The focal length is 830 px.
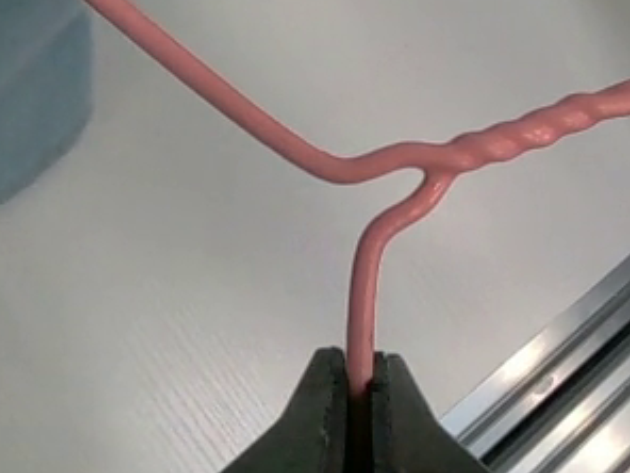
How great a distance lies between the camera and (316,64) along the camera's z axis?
0.44 m

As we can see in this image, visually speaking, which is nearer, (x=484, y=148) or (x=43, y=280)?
(x=484, y=148)

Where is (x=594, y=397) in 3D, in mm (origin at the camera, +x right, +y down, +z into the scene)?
(157, 90, 451)

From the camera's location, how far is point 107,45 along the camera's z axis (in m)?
0.41

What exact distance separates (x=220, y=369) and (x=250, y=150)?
110 millimetres

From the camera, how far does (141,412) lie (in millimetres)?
383

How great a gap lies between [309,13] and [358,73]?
0.04 meters

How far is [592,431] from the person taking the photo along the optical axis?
44.5 cm

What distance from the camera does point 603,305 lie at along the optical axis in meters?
0.47

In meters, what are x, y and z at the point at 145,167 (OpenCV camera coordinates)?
(-0.080, -0.033, 0.405)

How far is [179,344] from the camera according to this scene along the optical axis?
0.39 metres

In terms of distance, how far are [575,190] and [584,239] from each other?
0.095 ft

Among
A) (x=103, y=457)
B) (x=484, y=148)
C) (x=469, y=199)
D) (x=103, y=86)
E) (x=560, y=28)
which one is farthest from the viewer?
(x=560, y=28)

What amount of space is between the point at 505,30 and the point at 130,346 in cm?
27.5

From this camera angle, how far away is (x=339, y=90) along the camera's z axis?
44.2 cm

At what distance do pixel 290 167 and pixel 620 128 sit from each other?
0.684 feet

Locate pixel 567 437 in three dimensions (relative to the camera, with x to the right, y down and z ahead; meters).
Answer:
(0.138, 0.110, 0.441)

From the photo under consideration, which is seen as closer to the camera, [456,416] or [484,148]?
[484,148]

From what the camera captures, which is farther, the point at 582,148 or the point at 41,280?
the point at 582,148

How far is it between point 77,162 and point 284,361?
13.5cm

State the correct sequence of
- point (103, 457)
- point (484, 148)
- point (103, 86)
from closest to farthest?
point (484, 148)
point (103, 457)
point (103, 86)

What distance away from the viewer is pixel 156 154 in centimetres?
40.9

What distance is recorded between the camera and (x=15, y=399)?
369mm
